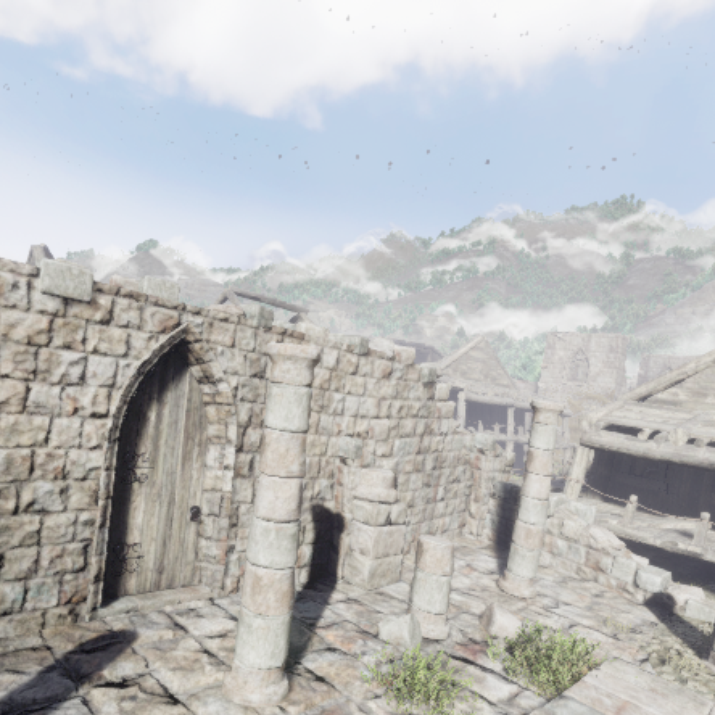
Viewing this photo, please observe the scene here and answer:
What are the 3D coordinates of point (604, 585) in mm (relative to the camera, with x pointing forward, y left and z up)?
(12056, -5577, -5252)

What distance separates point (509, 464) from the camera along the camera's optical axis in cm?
1464

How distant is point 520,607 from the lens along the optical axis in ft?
32.7

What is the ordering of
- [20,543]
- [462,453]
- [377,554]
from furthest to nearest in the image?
[462,453], [377,554], [20,543]

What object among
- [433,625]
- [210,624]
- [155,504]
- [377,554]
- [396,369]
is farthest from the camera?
[396,369]

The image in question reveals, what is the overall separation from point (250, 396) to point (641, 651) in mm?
7804

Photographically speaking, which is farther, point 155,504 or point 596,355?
point 596,355

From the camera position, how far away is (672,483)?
50.8 feet

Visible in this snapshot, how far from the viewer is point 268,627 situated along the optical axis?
538 centimetres

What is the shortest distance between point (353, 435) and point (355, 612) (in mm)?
3303

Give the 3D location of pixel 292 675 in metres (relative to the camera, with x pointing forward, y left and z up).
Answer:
(5.99, 0.80, -3.90)

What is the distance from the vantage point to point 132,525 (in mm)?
7182

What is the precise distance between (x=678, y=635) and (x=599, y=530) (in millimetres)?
2902

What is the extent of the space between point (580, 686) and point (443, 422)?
21.6ft

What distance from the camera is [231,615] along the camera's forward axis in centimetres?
731

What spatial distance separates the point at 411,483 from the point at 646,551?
8408 millimetres

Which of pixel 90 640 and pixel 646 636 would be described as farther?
pixel 646 636

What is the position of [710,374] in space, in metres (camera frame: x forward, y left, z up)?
(15.64, -9.86, -0.57)

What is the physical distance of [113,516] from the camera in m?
6.96

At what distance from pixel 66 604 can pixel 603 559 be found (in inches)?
441

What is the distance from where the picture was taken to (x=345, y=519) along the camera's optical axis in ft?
32.0

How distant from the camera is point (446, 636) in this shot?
26.1 ft
